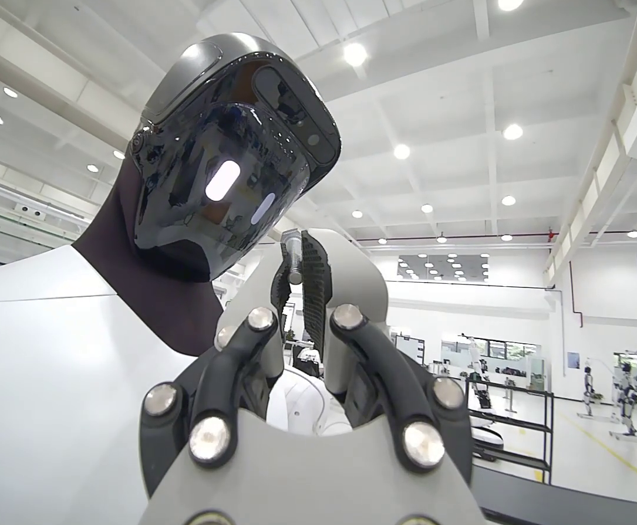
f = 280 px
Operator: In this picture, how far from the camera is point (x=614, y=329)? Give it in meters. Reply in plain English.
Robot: The distance between the lens and point (x=614, y=329) is 5.37 metres.
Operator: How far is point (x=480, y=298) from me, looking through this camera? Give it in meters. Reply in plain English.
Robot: Point (x=480, y=298) is at a depth of 6.93 metres.
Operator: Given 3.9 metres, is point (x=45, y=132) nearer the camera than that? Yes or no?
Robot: No
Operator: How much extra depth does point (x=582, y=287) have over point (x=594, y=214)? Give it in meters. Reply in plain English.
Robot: Seen from the camera, point (x=582, y=287) lies further off than point (x=594, y=214) by about 1.21 metres.
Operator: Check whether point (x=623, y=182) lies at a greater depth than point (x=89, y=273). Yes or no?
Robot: Yes
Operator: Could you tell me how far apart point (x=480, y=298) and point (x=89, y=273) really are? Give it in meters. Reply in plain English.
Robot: The distance separating point (x=480, y=298) and point (x=89, y=273) is roughly 7.94 metres.
